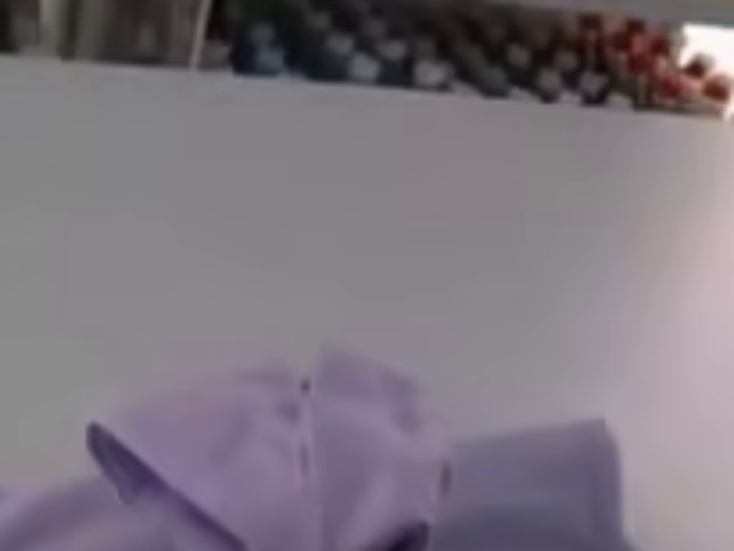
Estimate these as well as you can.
1. Given 110 cm, is the point at column 202, row 212 nearer the camera than that?
Options: No | Yes
Yes
2. what's the gap in depth from the point at column 263, row 237 to the point at column 646, row 101
Options: 147.1 cm | 100.8 cm
100.8 cm
3. Is the point at column 499, row 91 or the point at column 227, row 98 the nearer one?
Options: the point at column 227, row 98 | the point at column 499, row 91
the point at column 227, row 98
4. Can you tell how far the point at column 703, row 298 is from the camera?
Options: 113.0 cm | 56.1 cm
56.1 cm
5. Tell me the distance between the camera and the point at column 481, row 227.
Options: 19.5 cm | 55.4 cm | 32.8 cm | 93.6 cm
55.4 cm
